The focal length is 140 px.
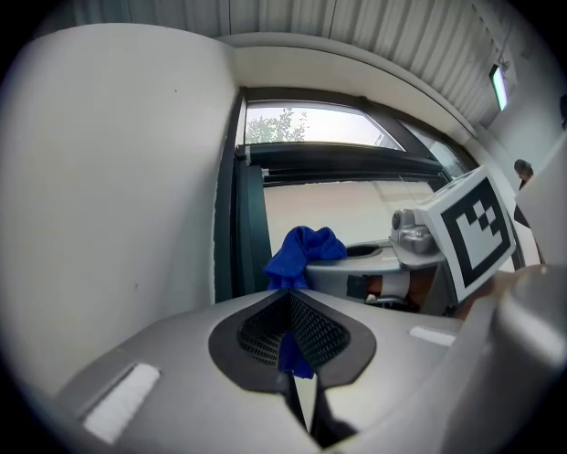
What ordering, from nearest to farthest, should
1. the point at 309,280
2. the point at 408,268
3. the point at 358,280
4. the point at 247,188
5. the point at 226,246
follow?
the point at 408,268 → the point at 358,280 → the point at 309,280 → the point at 226,246 → the point at 247,188

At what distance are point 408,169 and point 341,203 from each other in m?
0.307

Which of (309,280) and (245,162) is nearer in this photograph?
(309,280)

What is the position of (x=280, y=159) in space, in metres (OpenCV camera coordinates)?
(-0.007, -0.161, 0.309)

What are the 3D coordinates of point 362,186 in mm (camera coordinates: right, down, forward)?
(265, -136, 419)

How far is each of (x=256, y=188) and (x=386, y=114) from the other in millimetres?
1065

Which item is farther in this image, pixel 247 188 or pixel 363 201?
pixel 363 201

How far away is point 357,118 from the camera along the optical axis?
2.842ft

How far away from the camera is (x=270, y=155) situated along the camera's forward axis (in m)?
0.302

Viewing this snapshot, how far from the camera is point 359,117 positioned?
2.800 feet

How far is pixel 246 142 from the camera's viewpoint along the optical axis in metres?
0.532

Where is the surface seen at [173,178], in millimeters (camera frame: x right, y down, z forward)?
(-127, -55, 130)

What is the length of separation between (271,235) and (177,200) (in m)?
0.220

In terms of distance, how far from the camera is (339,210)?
1.218 feet

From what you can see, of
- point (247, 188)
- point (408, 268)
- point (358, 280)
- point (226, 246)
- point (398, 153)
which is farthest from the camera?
point (398, 153)

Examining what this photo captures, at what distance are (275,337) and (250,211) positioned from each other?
0.208 metres

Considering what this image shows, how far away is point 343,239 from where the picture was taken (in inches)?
13.15

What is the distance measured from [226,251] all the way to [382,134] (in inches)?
44.85

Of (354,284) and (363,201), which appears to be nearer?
(354,284)

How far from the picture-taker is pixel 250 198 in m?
0.264

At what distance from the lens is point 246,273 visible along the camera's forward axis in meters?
0.209

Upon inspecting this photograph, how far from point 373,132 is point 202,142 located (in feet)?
3.660

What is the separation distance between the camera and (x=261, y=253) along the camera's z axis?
22.2 cm
